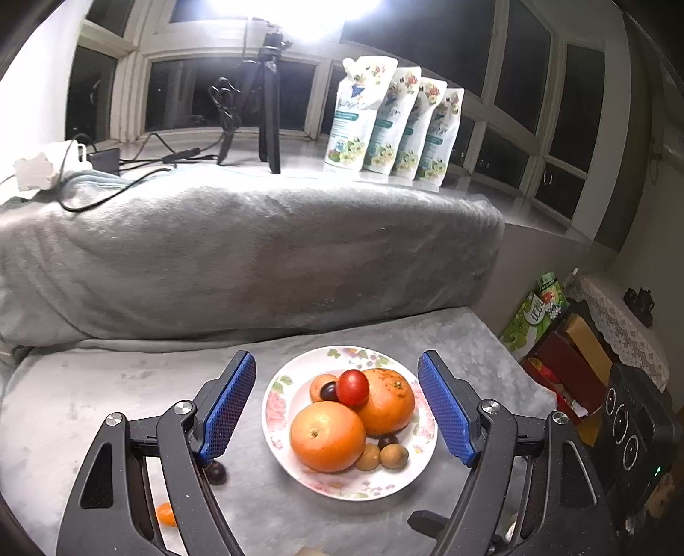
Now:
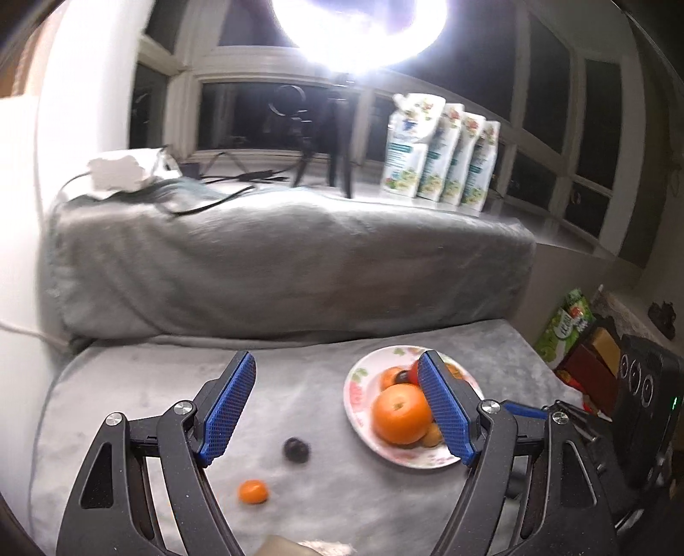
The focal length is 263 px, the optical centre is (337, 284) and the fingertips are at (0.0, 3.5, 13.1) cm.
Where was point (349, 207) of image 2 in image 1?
[266, 184]
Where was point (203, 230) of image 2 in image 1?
[101, 226]
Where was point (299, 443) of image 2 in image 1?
[214, 464]
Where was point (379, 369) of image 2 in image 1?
[308, 376]
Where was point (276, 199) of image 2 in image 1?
[178, 182]
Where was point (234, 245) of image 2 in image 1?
[132, 240]
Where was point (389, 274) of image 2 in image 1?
[318, 262]
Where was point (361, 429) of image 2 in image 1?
[279, 452]
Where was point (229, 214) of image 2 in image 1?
[126, 204]
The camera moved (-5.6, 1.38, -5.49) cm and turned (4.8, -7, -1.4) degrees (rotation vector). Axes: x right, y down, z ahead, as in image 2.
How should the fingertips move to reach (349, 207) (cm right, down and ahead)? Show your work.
In image 1: (266, 184)
Lens distortion: too large to triangulate
Depth by eye ≈ 31.5 cm
Right of the camera ≈ 1.5 cm
Down from the camera ≈ -9.5 cm
Offset = (right, down, depth) - fingertips = (1.5, -9.5, 31.5) - (0.0, 3.5, 13.1) = (1.5, -13.0, 18.4) cm
Would closing now pinch that exact spot? no
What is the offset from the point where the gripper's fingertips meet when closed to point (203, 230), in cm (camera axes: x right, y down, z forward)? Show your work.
In image 1: (101, 226)
Lens distortion: too large to triangulate
Depth by eye ≈ 25.7 cm
Right of the camera ≈ -14.6 cm
Down from the camera ≈ -5.8 cm
Offset = (right, down, depth) - fingertips = (-14.6, -5.8, 25.7) - (0.0, 3.5, 13.1) = (-14.6, -9.3, 12.6) cm
Would closing now pinch that exact spot? no
